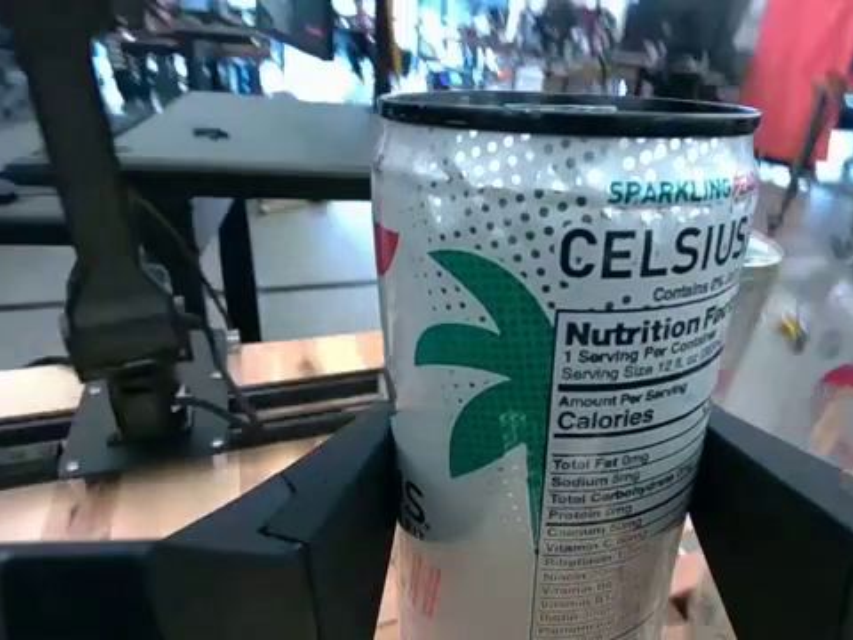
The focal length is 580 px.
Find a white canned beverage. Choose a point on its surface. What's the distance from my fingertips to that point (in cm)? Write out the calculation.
Where the fingertips would meet: pixel (549, 422), depth ~ 10.9 cm
White canned beverage: pixel (566, 201), depth ~ 6.5 cm
Ahead = object depth - fingertip depth = 6.5 - 10.9 = -4.4 cm
Right of the fingertips ~ -0.2 cm
Down from the fingertips ~ -3.2 cm
Straight-line distance = sqrt(ahead**2 + right**2 + down**2) = sqrt((-4.4)**2 + (-0.2)**2 + (-3.2)**2) = 5.4 cm
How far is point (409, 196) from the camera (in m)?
0.07
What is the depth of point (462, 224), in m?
0.07
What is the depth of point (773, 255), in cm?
22.9
